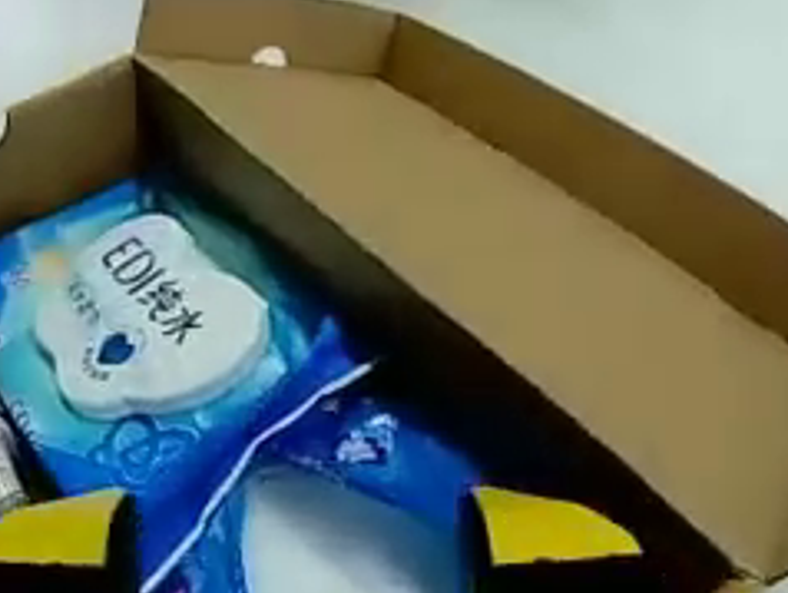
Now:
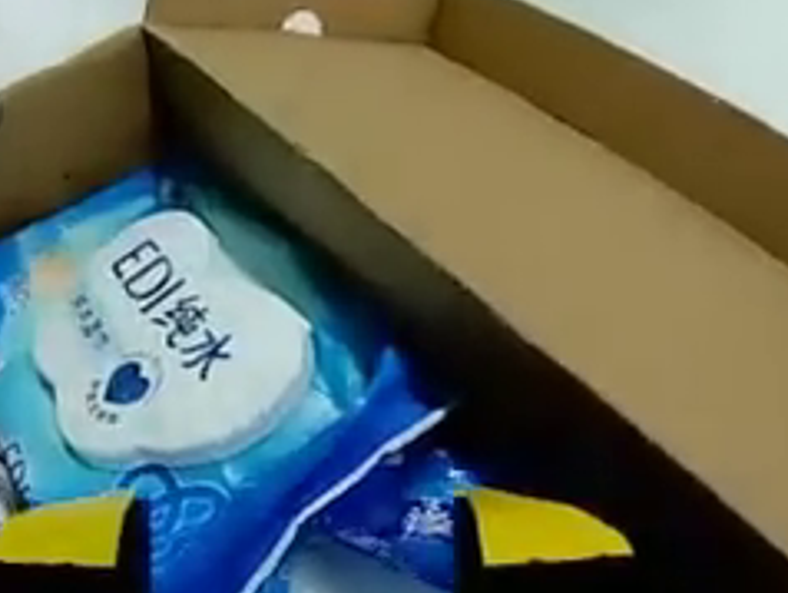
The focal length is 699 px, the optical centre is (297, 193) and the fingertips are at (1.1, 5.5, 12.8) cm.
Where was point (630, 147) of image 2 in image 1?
[552, 169]
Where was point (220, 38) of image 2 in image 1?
[199, 68]
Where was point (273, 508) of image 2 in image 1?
[232, 441]
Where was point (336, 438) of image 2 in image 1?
[284, 385]
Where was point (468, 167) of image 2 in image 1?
[402, 181]
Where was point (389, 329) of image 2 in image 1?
[329, 303]
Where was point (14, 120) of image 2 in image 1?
[21, 133]
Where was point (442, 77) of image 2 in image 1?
[390, 106]
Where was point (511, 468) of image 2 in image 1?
[429, 412]
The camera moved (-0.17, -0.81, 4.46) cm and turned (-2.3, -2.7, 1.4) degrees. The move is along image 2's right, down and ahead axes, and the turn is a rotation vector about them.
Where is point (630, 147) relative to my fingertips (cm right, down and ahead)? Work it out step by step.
Same point in image 1: (552, 169)
Lens distortion: too large to triangulate
Depth ≈ 25.3 cm
Right of the camera ≈ 13.1 cm
Down from the camera ≈ -1.8 cm
Offset = (right, down, depth) − fingertips = (13.1, -1.8, 25.3) − (1.1, 5.5, 12.8) = (12.0, -7.3, 12.5) cm
Would the fingertips close on that exact spot? no
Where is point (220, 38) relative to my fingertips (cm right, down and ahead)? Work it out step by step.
Same point in image 1: (199, 68)
Lens distortion: small
With the camera's turn undone = (199, 68) rotated by (2.3, 2.7, -1.4) degrees = (228, 42)
Disparity in x = 228 − 220 = 8 px, too small to triangulate
Depth ≈ 25.7 cm
Right of the camera = (x − centre x) × depth / focal length = (220 − 297) × 25.7 / 699 = -2.8 cm
Down from the camera = (y − centre y) × depth / focal length = (38 − 193) × 25.7 / 699 = -5.7 cm
Offset = (right, down, depth) − fingertips = (-2.8, -5.7, 25.7) − (1.1, 5.5, 12.8) = (-3.9, -11.2, 12.9) cm
Would the fingertips close on that exact spot? no
